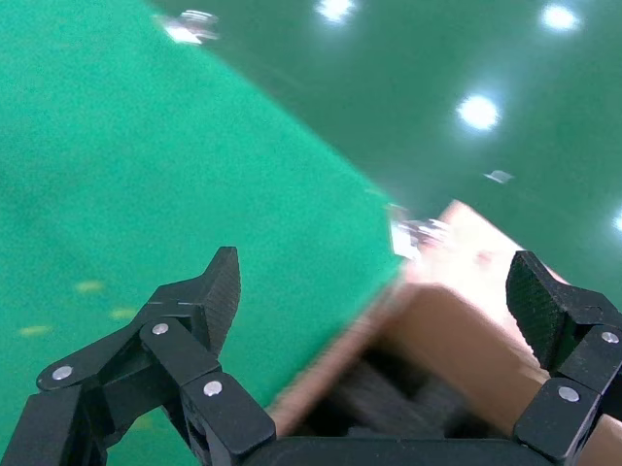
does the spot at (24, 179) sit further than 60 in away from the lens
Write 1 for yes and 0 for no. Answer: 0
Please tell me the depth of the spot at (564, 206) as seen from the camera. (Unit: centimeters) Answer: 54.6 cm
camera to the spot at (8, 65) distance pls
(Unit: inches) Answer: 26.5 in
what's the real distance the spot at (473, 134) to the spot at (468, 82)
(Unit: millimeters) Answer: 95 mm
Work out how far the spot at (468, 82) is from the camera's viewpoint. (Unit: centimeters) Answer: 62.8 cm
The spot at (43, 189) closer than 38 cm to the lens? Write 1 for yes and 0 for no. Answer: 0
